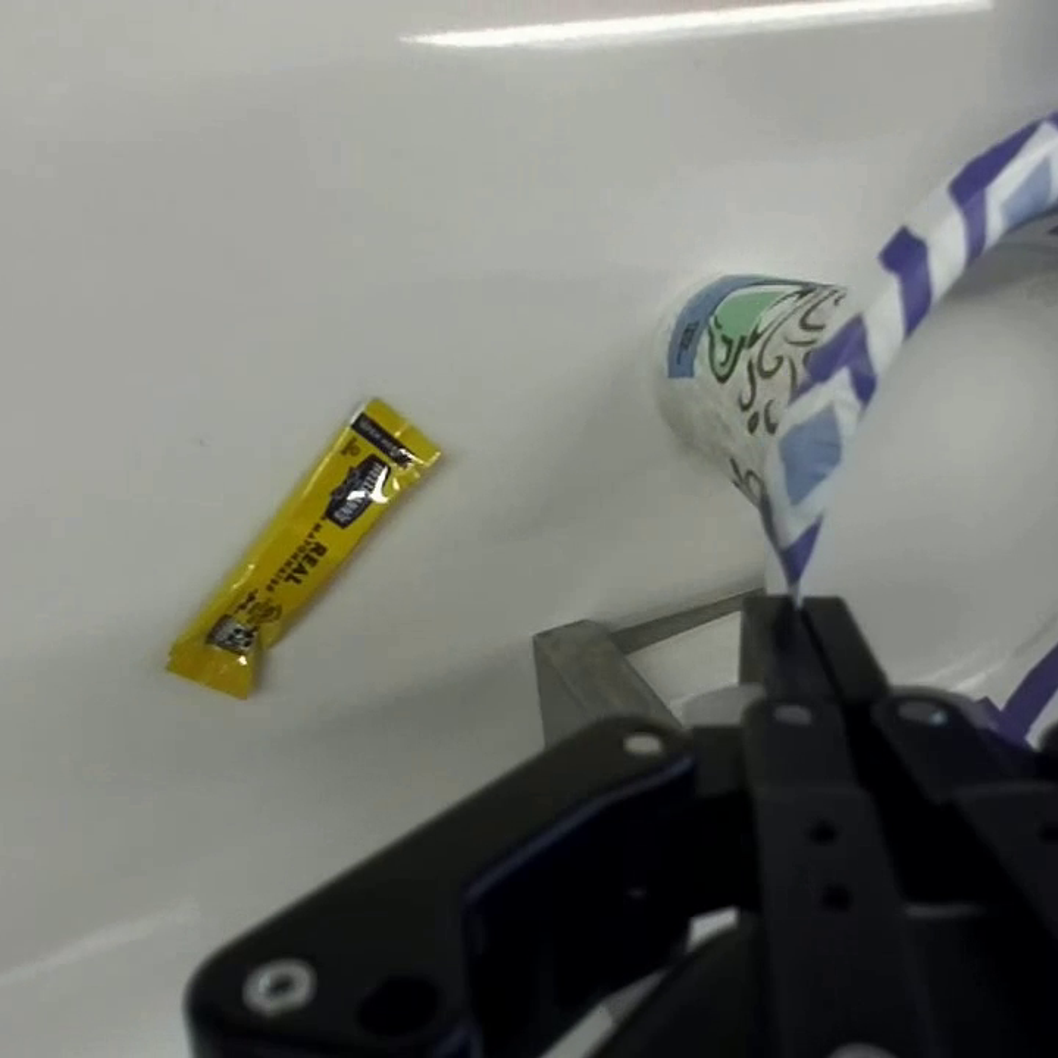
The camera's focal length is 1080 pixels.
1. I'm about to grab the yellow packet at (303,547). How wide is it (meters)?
~0.027 meters
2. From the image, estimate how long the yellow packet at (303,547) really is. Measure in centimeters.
~11.0 centimeters
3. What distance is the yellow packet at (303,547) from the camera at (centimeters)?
~34.7 centimeters
